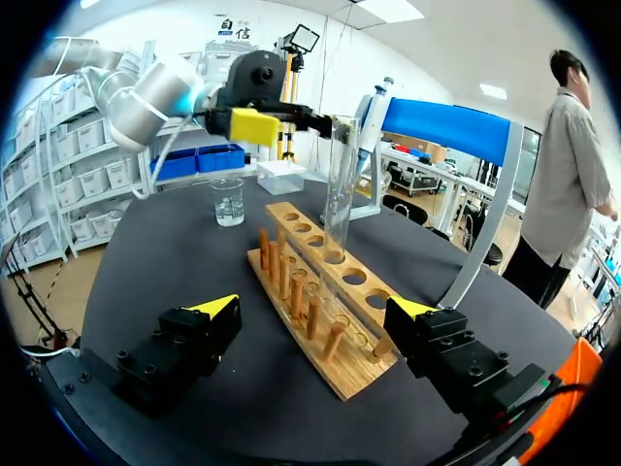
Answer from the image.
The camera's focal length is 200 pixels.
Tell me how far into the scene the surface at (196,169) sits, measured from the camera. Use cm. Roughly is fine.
148 centimetres.

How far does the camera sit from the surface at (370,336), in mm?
188 millimetres.

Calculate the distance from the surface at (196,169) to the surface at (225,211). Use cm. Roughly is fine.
146 centimetres.

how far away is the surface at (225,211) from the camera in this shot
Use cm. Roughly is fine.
37 centimetres.

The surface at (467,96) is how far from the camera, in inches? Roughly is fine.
135 inches.

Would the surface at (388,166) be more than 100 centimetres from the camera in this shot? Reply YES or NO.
YES.

